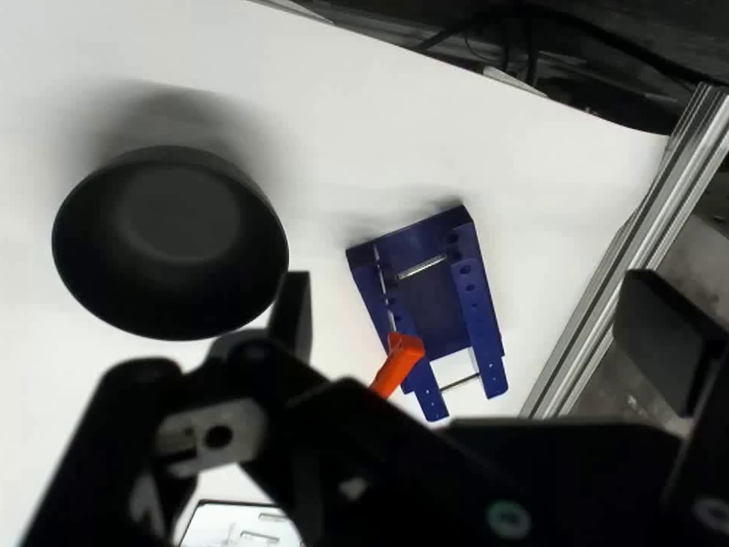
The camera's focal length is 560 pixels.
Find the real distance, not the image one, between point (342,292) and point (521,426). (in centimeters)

47.1 cm

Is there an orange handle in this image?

Yes

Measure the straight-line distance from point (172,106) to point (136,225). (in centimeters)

10.9 cm

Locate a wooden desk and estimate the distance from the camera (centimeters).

Wooden desk not visible

